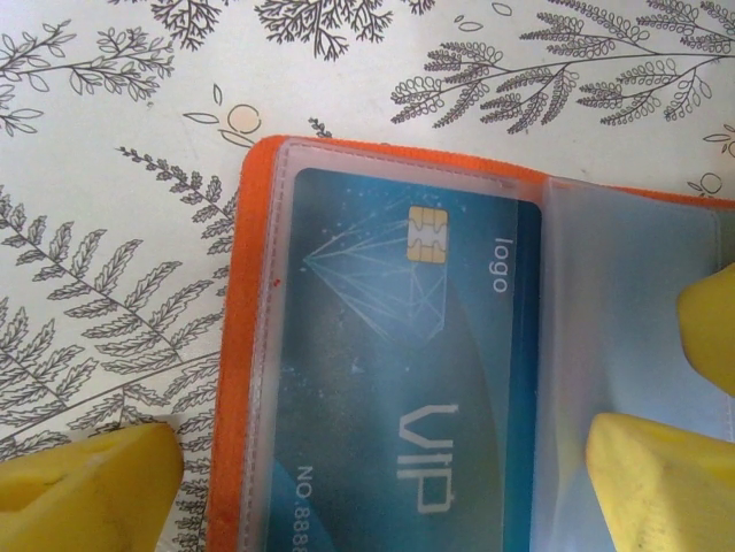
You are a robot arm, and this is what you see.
How much distance separates the camera from pixel 196,419?
3.8 inches from the camera.
what's the real distance pixel 348,161 to pixel 196,419
Around 2.5 inches, point to point.
Give me the range from the camera to pixel 379,311.
Somewhere near 3.4 inches.
Is pixel 187,146 out past 2 inches from the camera? (yes/no)
Yes.
